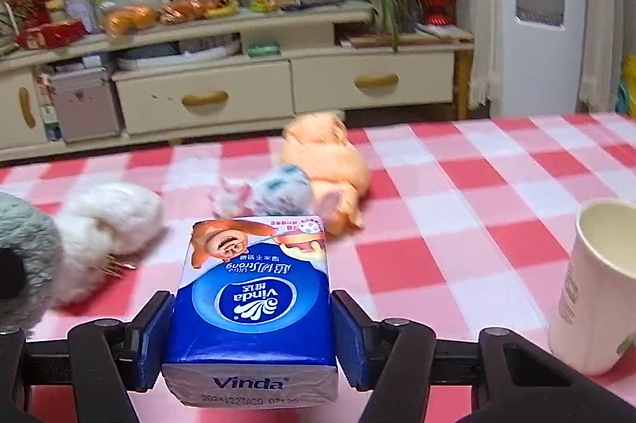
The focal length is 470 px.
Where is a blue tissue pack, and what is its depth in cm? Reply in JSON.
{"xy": [250, 339], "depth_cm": 10.9}
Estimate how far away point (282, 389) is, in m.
0.113
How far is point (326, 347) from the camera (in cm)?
10.7
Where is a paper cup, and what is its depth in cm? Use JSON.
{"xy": [602, 283], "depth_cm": 15.6}
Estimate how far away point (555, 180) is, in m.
0.349
